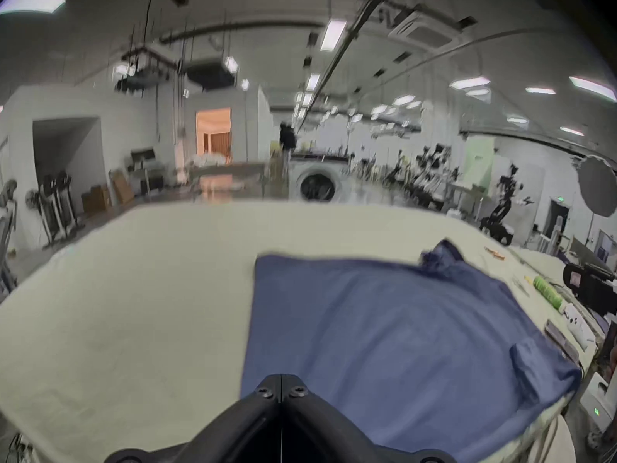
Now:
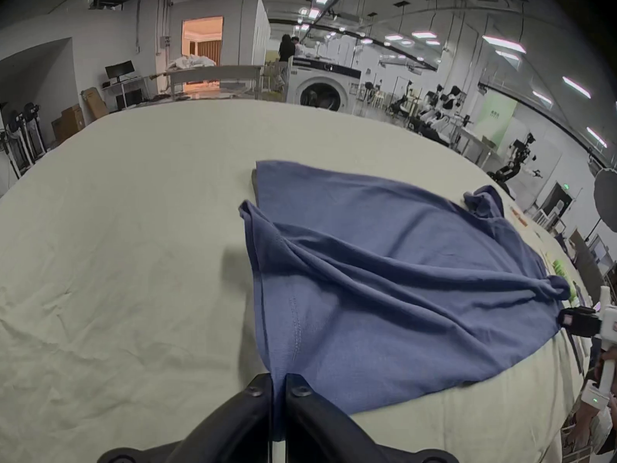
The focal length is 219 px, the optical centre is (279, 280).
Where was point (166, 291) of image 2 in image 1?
[203, 332]
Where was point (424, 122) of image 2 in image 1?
[417, 187]
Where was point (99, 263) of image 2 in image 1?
[159, 316]
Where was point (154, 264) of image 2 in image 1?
[195, 318]
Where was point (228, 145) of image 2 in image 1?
[239, 244]
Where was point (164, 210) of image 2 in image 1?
[199, 289]
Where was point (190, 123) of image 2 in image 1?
[210, 224]
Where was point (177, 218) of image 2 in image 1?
[208, 294]
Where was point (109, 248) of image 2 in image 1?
[165, 309]
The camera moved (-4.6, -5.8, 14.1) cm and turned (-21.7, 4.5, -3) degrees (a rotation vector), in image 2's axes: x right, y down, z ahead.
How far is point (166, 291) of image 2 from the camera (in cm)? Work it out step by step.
Same point in image 1: (203, 332)
Lens distortion: too large to triangulate
Depth by eye: about 17.2 cm
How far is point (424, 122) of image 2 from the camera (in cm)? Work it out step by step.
Same point in image 1: (417, 187)
Lens distortion: too large to triangulate
Depth by eye: about 333.4 cm
